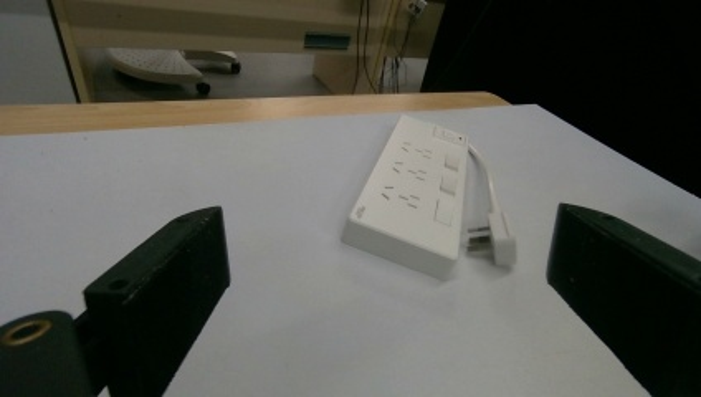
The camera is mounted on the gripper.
Operator: Distance of point column 435, row 191 from the lens? (in centimetres) No need to be exact.
Robot: 32 centimeters
Operator: Find the distance between point column 172, row 311 and the camera. (in centimetres) No need to be exact.
Robot: 7 centimeters
Operator: Under 200 centimeters from the camera, point column 589, row 124? True or false?
Robot: true
Operator: What's the range from the camera to point column 245, row 37? (in centimetres) No need to be exact.
Robot: 135 centimeters
Operator: How far off is point column 118, row 70 from whoever took this picture? (in centimetres) No need to be exact.
Robot: 164 centimeters
Operator: What's the distance between point column 118, row 70 and point column 612, row 204? (in centimetres) No need to be exact.
Robot: 194 centimeters
